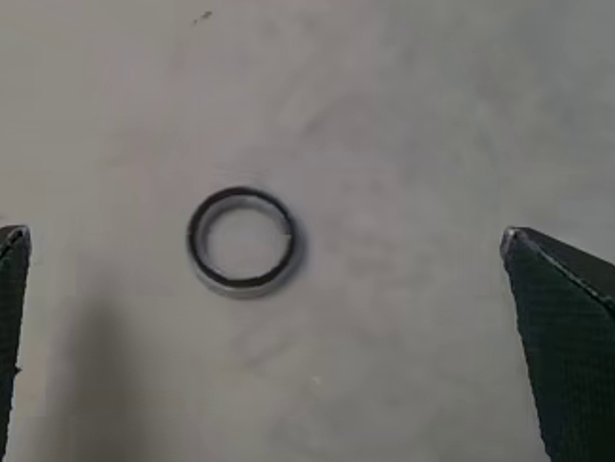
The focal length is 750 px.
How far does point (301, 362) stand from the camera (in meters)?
0.124

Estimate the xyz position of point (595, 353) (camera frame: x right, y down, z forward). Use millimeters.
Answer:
(31, 13, 90)

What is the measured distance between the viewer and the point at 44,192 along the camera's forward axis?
0.132m

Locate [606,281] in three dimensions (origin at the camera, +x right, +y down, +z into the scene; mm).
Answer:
(34, 5, 93)

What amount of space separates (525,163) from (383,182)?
0.026 meters

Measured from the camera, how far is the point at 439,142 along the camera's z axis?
143 mm

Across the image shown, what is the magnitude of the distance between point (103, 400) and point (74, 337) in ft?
0.037

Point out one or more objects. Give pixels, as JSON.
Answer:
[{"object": "ring", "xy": [245, 241]}]

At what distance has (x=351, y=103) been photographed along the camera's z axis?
14.5 centimetres

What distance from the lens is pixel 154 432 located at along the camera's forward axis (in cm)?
11.8

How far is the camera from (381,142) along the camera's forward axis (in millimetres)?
142

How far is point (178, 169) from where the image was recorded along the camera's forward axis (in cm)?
13.7

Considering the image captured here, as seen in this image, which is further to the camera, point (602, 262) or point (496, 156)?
point (496, 156)

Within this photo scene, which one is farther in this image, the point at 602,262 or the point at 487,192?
the point at 487,192

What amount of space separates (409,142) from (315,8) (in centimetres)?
3.6

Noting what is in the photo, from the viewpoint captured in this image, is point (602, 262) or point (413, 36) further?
point (413, 36)

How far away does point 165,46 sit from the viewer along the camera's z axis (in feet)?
0.486

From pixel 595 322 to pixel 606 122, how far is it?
0.225 ft
